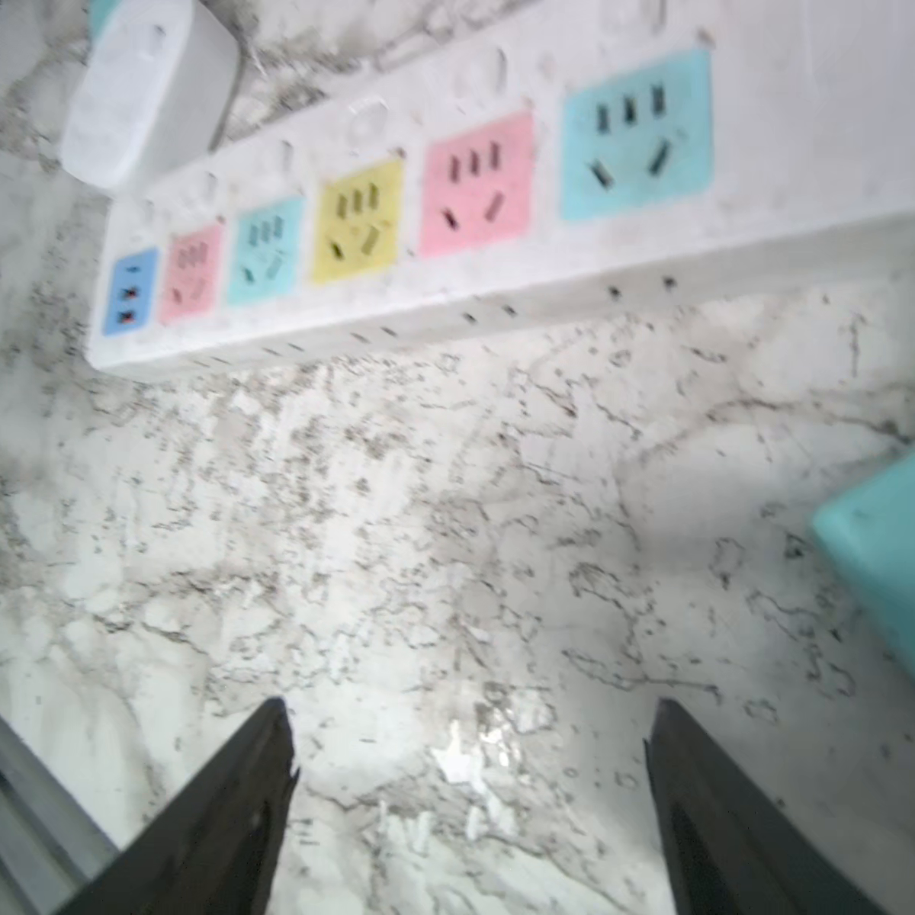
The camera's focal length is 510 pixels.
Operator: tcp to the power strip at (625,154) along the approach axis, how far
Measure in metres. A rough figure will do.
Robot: approx. 0.08 metres
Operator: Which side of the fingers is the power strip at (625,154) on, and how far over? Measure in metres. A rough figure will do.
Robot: 0.03 metres right
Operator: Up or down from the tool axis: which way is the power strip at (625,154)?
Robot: up
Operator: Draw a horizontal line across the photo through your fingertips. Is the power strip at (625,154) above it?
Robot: yes
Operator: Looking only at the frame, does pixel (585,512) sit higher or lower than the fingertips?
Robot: higher
